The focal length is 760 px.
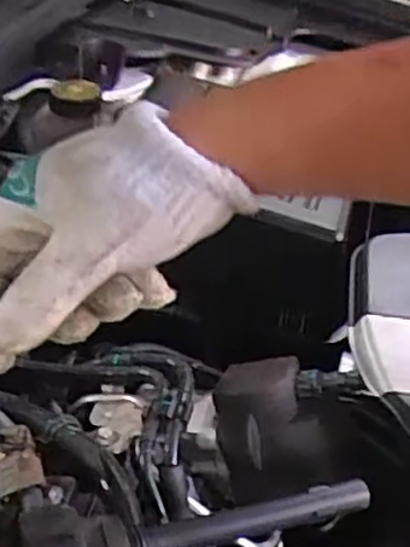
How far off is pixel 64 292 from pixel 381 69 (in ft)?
0.523

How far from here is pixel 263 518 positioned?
14.88 inches

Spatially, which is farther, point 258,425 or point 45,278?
point 258,425

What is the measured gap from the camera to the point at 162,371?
484 mm

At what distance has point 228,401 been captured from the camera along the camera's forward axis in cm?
48.0

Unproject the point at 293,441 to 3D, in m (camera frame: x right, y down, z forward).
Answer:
(0.057, 0.107, 0.477)

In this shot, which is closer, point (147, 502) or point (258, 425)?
point (147, 502)

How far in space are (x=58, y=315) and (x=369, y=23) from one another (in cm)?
85.0

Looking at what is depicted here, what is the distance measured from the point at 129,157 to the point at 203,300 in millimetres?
266

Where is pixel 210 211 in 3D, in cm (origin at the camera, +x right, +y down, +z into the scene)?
(0.2, -2.6, 34.1)

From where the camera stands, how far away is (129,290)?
14.30 inches

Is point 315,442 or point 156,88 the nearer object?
point 315,442

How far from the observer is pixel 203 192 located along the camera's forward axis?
1.081 feet

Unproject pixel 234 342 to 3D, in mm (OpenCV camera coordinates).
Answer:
(23, 55, 597)

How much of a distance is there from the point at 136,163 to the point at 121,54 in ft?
1.763

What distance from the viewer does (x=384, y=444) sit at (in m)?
0.553

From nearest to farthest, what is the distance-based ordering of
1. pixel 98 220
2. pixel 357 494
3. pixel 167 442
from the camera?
1. pixel 98 220
2. pixel 357 494
3. pixel 167 442

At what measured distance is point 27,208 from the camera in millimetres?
346

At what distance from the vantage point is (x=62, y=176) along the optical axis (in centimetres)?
33.5

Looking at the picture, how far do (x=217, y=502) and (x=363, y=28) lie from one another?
29.56 inches

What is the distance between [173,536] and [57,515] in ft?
0.192

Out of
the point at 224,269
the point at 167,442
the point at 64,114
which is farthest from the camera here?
the point at 64,114

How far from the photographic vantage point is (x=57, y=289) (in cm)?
33.0
